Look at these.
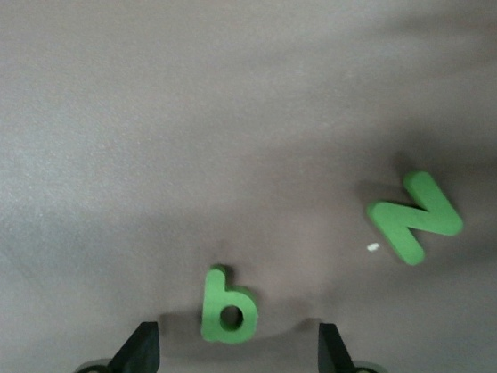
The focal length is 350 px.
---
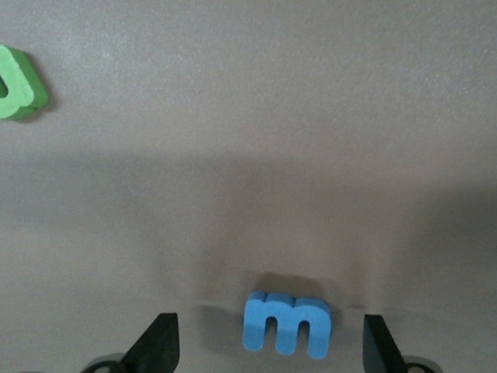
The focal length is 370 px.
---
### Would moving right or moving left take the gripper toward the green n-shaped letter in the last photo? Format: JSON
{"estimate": "left"}

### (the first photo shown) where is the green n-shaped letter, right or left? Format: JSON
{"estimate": "right"}

